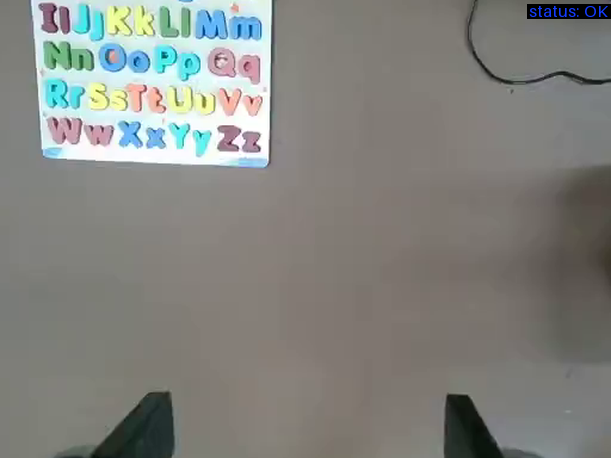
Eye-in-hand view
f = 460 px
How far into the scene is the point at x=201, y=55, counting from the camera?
59.2 cm

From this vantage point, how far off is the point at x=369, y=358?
64.2 cm

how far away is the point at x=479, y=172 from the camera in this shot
58.6 cm

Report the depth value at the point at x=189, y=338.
66.3 cm

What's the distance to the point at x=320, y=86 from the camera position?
58.8 cm

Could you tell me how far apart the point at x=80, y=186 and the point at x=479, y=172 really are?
52.6 cm

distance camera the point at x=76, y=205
64.5 cm

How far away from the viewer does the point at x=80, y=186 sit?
64.0 cm

